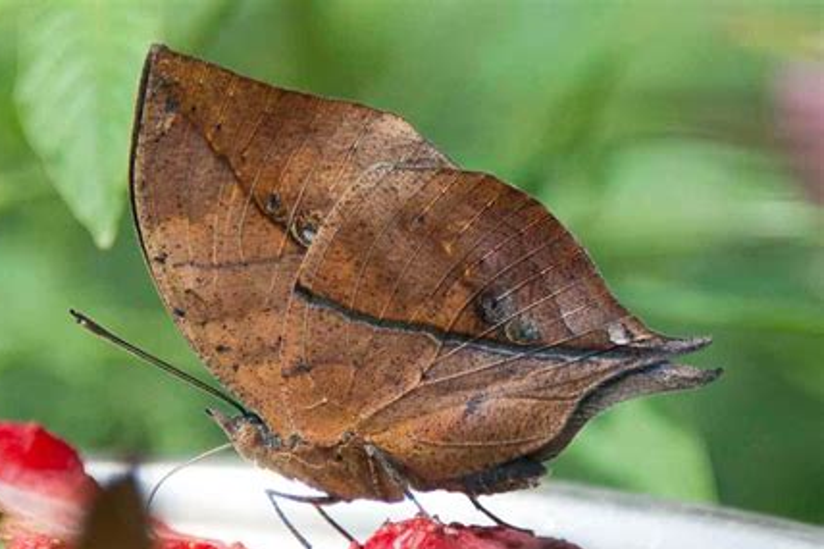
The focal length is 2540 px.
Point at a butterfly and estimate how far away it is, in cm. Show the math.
Pixel: (374, 289)
Endpoints: (137, 145), (582, 422)
Size in pixels = √((582 - 137)² + (422 - 145)²) = 524 px
Actual size ≈ 6.4 cm
Distance from the camera = focal length · actual size / size in pixels = 2540 · 6.4 / 524 = 31.0 cm
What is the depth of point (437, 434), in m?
0.314
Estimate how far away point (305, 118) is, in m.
0.307
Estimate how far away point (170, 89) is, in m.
0.296
